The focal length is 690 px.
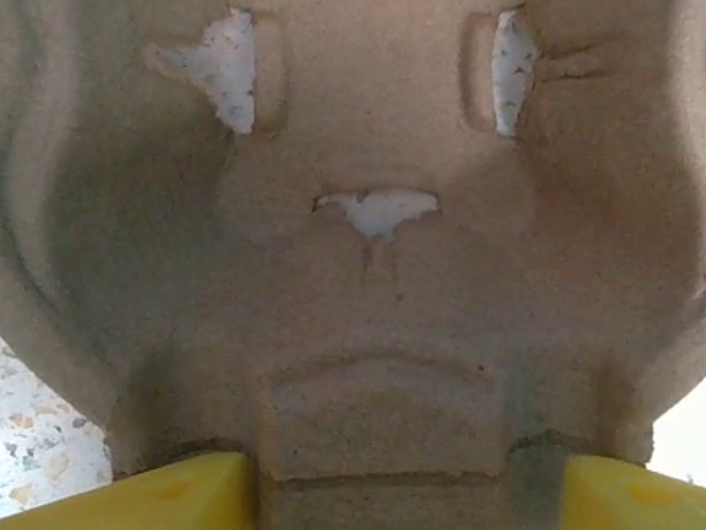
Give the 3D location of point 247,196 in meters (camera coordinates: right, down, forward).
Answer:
(-0.018, -0.012, 0.121)

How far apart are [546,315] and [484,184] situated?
3.5cm

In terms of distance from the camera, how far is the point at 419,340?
0.282 feet

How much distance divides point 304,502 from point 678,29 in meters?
0.074

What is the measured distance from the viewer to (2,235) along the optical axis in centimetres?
8.2

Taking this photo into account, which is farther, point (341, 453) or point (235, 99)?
point (235, 99)

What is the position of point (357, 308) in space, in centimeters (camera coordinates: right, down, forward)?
(0.1, 0.6, 9.5)

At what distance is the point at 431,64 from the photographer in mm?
119

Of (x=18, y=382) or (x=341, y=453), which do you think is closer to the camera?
(x=341, y=453)

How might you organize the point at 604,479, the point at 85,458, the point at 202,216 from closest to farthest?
the point at 604,479, the point at 202,216, the point at 85,458

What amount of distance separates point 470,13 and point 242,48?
40 mm

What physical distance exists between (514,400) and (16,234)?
6.3cm

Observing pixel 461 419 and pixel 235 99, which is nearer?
pixel 461 419

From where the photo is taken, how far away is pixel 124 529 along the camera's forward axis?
7.3 cm

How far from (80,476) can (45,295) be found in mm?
64

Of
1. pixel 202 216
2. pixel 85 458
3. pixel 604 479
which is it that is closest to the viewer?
pixel 604 479

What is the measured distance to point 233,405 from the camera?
89 mm

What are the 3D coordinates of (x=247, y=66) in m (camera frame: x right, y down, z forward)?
(-0.018, -0.035, 0.120)

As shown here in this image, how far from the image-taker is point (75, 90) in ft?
0.274

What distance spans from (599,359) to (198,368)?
52mm

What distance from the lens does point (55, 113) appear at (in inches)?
3.25

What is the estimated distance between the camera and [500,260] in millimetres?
107

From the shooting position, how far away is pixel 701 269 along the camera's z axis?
0.083m
